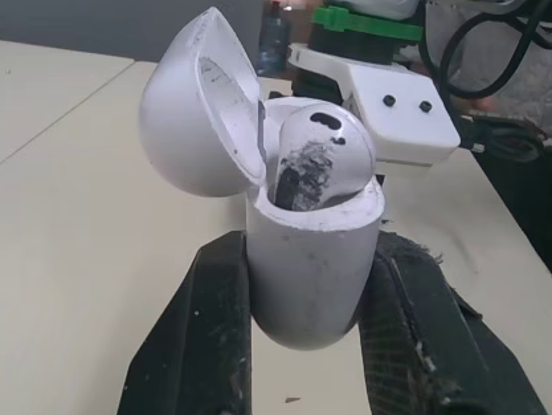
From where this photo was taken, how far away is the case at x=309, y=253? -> About 7.2 centimeters
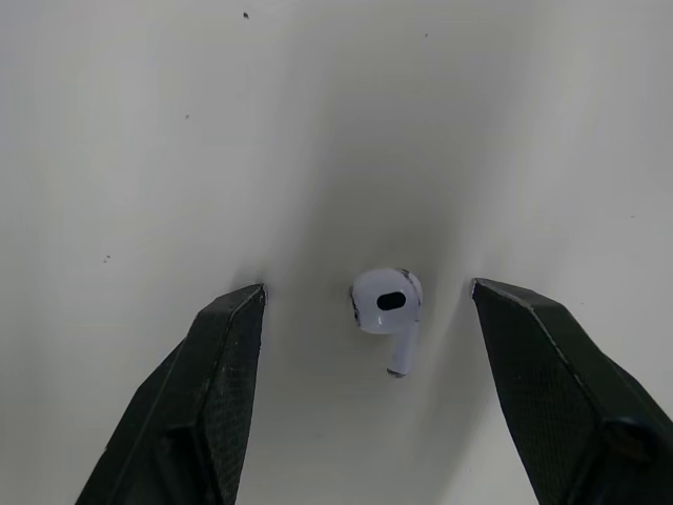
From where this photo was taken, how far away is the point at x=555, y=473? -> About 6.8 centimeters
